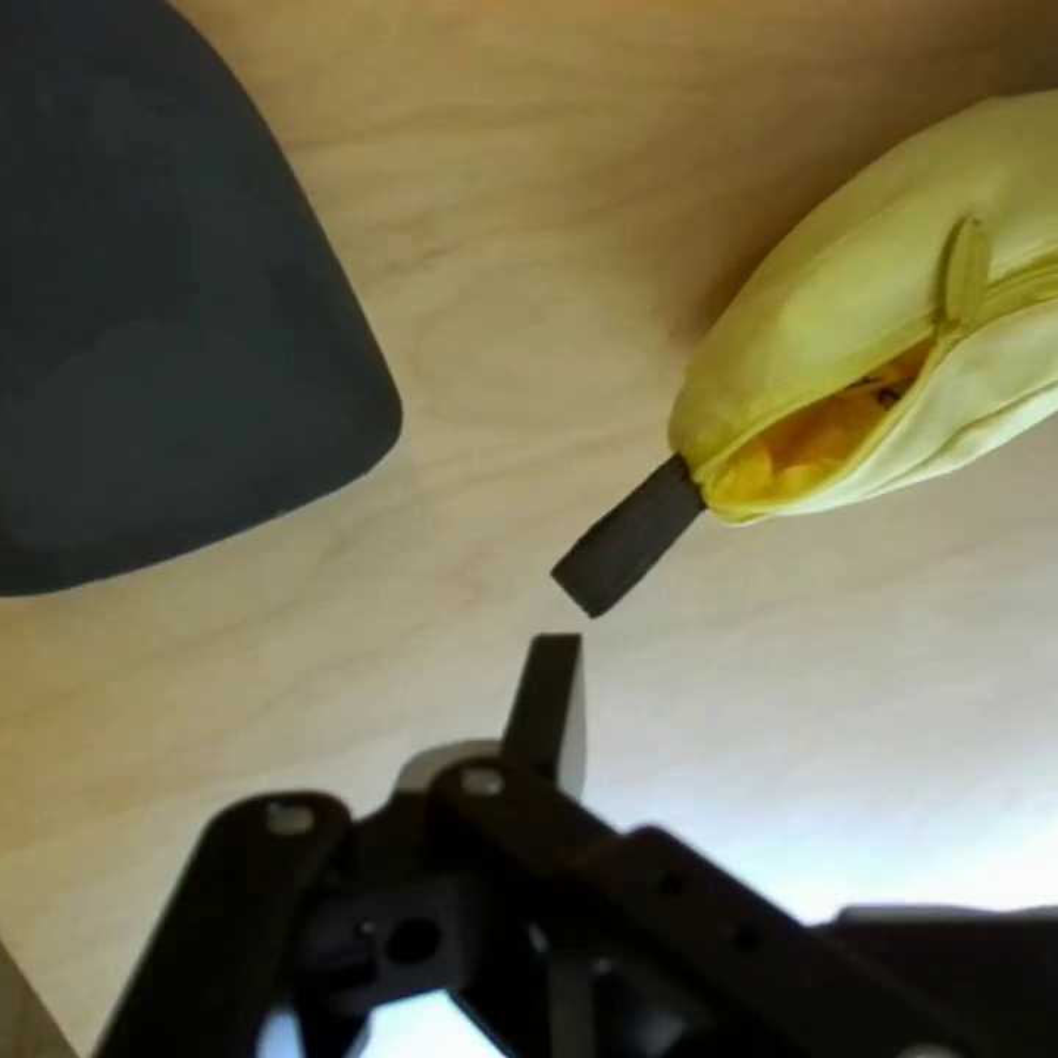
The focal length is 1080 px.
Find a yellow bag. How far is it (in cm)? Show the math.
Location: (1023, 296)
Endpoints: (854, 178), (1012, 436)
Span in pixels = sqrt((1012 - 854)^2 + (436 - 178)^2) = 303 px
Real span: about 7.9 cm
Depth = focal length * real span / span in pixels = 1080 * 7.9 / 303 = 28.2 cm
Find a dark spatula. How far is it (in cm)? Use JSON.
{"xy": [84, 322], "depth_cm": 20.4}
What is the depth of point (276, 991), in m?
0.09
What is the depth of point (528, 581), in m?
0.31
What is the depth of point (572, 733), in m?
0.14
